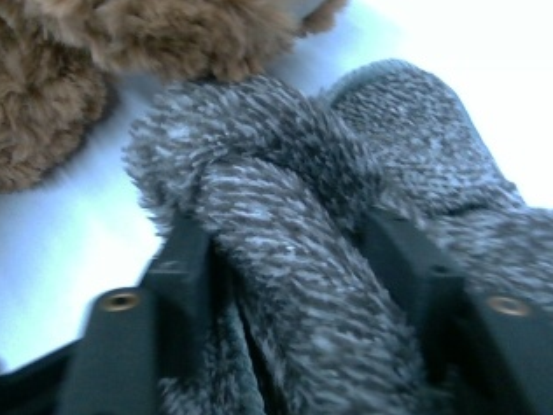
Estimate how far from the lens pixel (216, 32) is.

9.6 cm

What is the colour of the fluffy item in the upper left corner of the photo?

The fluffy item is brown.

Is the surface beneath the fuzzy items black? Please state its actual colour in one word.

White

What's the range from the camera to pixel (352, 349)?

6.7 cm

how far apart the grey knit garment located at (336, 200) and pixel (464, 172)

4.0 cm

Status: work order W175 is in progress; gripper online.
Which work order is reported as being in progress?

Work order W175

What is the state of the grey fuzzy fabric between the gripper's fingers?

Bunched up and folded

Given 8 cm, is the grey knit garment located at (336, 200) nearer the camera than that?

no

